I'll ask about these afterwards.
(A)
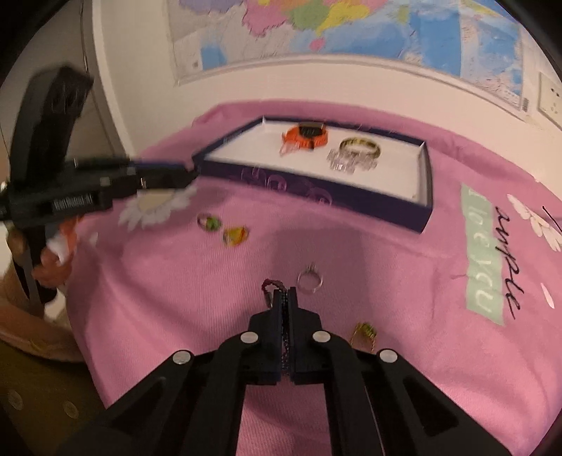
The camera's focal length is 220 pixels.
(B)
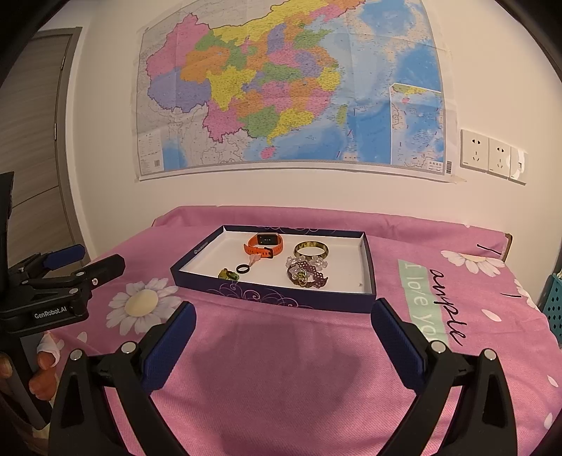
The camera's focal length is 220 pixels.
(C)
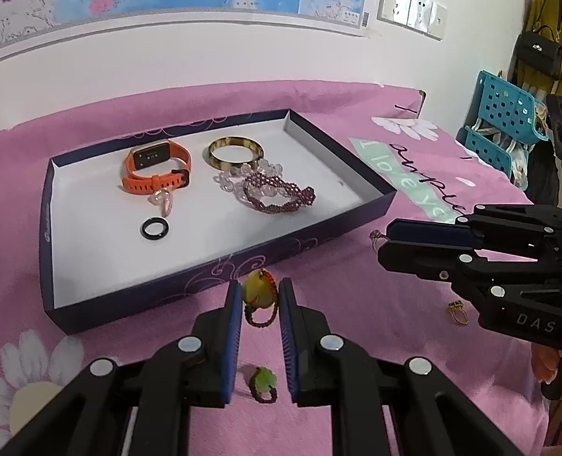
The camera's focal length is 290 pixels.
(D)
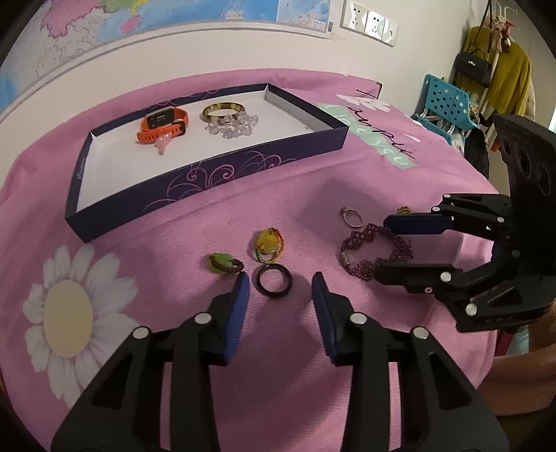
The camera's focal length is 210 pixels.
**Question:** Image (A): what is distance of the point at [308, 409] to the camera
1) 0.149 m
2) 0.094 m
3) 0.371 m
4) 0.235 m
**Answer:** 2) 0.094 m

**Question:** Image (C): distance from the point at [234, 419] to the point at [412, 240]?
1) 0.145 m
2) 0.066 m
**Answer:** 1) 0.145 m

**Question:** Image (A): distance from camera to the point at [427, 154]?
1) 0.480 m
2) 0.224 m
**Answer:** 2) 0.224 m

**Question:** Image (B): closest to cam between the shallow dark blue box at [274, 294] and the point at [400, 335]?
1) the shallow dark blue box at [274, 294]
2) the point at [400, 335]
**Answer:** 2) the point at [400, 335]

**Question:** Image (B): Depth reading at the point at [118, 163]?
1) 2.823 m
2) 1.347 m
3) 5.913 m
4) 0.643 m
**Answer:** 4) 0.643 m

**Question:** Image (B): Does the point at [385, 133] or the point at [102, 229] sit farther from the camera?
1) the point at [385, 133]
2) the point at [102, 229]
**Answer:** 2) the point at [102, 229]

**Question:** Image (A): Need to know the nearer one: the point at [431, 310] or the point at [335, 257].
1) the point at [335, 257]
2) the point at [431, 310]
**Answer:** 2) the point at [431, 310]

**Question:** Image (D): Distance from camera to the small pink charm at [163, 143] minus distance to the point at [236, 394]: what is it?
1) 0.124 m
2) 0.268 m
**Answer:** 1) 0.124 m

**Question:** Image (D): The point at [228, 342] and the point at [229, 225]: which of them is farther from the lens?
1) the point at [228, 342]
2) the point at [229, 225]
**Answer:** 2) the point at [229, 225]

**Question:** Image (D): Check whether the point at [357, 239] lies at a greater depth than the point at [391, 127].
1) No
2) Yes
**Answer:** 1) No

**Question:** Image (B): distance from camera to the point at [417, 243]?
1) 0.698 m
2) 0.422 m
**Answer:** 2) 0.422 m

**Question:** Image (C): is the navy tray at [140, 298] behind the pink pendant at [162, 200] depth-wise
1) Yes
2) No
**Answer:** 2) No

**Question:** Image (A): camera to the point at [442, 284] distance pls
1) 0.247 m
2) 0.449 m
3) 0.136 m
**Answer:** 3) 0.136 m

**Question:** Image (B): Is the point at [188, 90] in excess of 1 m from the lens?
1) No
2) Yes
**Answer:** 1) No

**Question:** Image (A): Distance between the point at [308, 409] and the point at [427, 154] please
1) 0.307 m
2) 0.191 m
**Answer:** 1) 0.307 m

